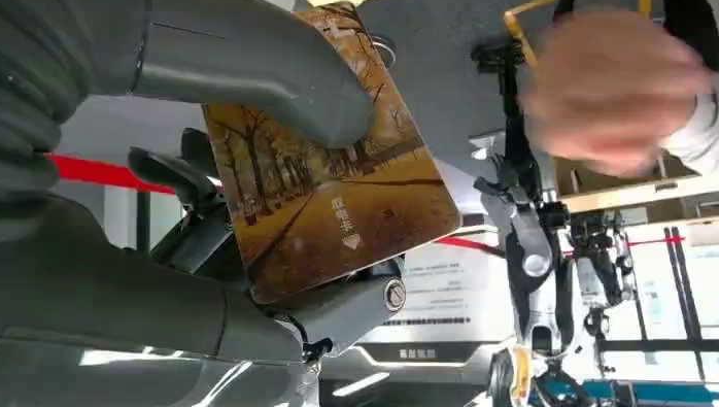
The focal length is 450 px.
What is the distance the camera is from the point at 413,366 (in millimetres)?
7678

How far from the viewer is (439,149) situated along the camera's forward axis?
12.642 feet

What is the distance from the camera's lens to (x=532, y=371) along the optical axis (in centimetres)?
189.8

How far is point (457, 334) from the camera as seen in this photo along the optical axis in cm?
750.9

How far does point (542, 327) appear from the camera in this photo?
1.666 m

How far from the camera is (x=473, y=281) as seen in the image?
761.5 centimetres

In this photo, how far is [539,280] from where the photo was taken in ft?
5.541

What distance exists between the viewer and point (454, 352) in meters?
7.451

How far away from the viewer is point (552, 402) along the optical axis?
6.077ft
